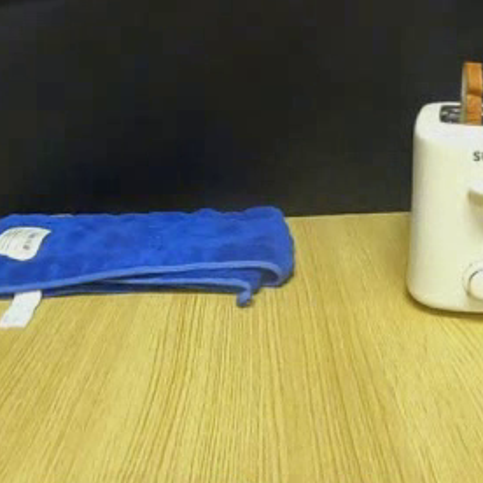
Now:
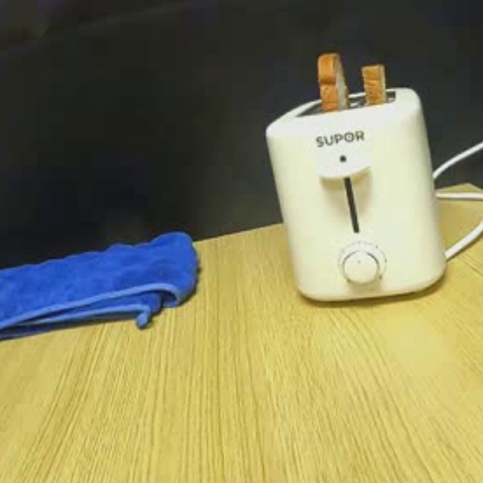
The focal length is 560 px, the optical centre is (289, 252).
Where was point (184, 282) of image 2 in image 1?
[285, 264]
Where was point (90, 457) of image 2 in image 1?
[208, 445]
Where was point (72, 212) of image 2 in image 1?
[163, 170]
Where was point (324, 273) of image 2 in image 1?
[447, 284]
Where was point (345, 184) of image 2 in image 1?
out of view
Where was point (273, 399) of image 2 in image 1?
[400, 405]
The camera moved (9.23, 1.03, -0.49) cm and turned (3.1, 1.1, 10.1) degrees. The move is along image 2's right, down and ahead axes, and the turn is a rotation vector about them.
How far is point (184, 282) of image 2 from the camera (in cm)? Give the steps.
Same point in image 1: (285, 264)
Lens distortion: too large to triangulate
Estimated depth: about 54.5 cm
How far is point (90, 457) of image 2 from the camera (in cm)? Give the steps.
Same point in image 1: (208, 445)
Lens distortion: too large to triangulate
Estimated depth: about 30.3 cm
